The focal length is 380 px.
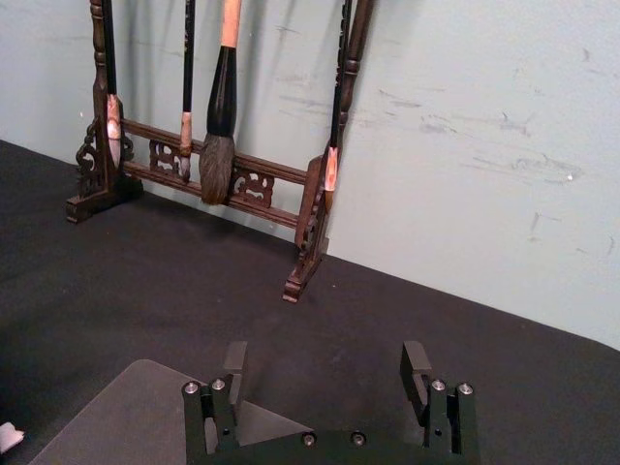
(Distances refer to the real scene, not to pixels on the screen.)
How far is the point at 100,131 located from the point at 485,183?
386 millimetres

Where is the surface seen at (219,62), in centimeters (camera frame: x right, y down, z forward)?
(-7.3, -14.1, 31.4)

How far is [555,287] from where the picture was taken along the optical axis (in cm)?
35.5

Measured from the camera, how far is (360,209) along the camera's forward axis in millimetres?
399

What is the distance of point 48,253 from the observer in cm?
35.4

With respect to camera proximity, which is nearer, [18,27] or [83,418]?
[83,418]

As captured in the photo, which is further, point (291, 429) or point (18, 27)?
point (18, 27)

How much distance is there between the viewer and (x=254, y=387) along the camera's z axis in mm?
262

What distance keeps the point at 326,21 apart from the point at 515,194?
9.00 inches

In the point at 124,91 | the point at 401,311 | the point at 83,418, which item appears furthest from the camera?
the point at 124,91

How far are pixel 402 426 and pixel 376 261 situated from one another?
7.50 inches

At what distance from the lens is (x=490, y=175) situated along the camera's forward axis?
339 millimetres

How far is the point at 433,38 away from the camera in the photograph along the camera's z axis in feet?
1.030

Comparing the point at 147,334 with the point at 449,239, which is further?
the point at 449,239

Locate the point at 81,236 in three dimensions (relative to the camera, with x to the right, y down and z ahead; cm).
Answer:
(-23.0, 0.4, 38.6)

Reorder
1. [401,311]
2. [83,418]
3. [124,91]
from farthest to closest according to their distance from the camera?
[124,91]
[401,311]
[83,418]

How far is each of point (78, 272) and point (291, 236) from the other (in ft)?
0.704

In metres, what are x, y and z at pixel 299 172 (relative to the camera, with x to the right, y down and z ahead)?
(-0.007, -0.055, 0.349)

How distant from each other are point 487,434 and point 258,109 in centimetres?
34.7

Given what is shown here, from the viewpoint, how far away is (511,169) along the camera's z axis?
0.330 metres

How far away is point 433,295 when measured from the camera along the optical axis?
39.0cm

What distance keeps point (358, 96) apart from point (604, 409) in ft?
1.071

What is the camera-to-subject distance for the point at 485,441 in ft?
0.830
